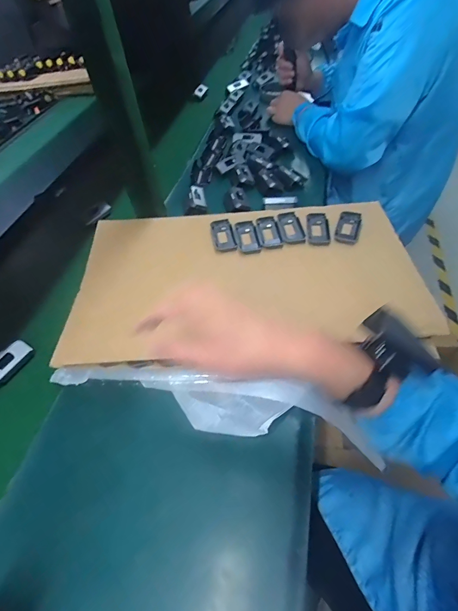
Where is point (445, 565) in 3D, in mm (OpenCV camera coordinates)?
(258, 310, 414)

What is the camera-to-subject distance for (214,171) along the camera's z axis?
31.58 inches

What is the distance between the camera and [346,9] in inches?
29.66

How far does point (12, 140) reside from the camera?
41.80 inches

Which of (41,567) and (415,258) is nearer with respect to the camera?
(41,567)

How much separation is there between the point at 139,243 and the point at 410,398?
47.5 cm

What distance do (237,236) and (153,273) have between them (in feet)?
0.509

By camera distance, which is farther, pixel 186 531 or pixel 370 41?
pixel 370 41

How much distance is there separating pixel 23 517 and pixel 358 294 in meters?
0.509

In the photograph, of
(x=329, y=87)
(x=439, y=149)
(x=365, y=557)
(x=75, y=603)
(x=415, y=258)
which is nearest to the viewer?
(x=75, y=603)

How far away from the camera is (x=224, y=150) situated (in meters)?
0.872

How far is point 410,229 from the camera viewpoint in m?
0.953

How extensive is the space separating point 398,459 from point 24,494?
0.412 meters

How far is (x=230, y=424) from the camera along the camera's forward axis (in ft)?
1.454

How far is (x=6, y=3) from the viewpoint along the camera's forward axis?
4.673 ft

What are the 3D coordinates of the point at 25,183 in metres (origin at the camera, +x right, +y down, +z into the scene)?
(-0.500, -0.300, 0.851)

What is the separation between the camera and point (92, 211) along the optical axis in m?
0.764

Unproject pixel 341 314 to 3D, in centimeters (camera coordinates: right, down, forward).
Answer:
(16.7, 1.3, 51.2)

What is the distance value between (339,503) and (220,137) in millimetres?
859

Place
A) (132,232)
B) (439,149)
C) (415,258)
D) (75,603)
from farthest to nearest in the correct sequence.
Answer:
(415,258) → (439,149) → (132,232) → (75,603)

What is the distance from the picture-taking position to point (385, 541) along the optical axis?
48.1 cm

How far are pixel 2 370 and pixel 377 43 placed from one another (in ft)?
2.771

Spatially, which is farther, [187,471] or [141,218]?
[141,218]
